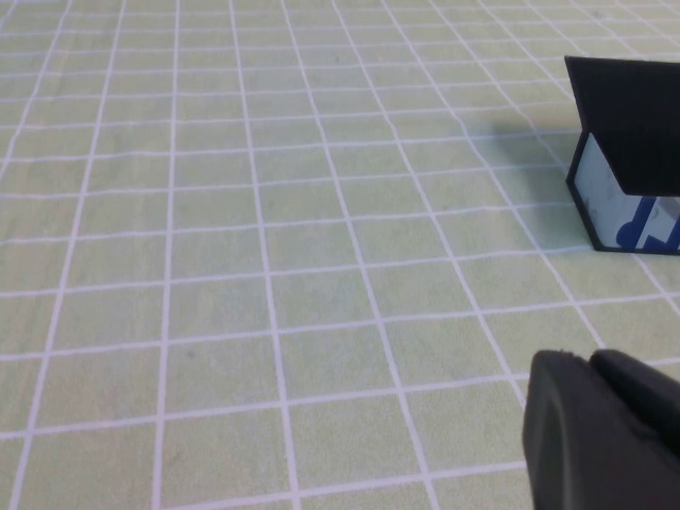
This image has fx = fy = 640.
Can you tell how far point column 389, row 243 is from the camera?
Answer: About 13.7 inches.
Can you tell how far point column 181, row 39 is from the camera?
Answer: About 21.5 inches.
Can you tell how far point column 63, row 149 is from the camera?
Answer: About 16.1 inches.
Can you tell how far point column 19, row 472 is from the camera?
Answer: About 9.3 inches.
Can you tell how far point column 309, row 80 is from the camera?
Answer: About 19.6 inches.
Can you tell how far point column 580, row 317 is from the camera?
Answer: About 12.2 inches.
